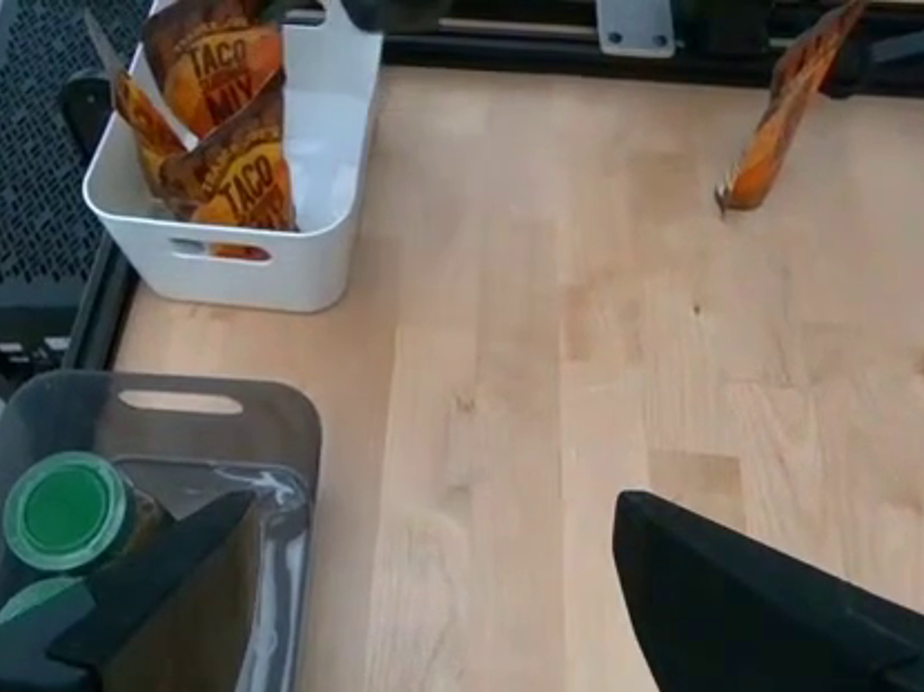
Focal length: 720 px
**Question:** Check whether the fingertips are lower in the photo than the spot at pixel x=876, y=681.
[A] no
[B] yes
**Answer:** [A] no

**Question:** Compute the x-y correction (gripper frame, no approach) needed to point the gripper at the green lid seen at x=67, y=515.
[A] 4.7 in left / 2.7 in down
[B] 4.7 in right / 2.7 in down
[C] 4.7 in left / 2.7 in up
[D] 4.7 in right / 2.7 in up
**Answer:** [A] 4.7 in left / 2.7 in down

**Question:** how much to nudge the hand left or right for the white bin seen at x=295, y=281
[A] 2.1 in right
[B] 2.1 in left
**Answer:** [B] 2.1 in left

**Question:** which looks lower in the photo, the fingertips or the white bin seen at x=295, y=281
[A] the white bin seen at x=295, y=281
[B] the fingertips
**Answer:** [B] the fingertips

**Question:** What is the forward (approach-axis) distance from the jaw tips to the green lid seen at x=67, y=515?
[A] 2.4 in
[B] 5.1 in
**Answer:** [B] 5.1 in

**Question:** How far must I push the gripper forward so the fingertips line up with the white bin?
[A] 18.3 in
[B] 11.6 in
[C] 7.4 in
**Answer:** [B] 11.6 in

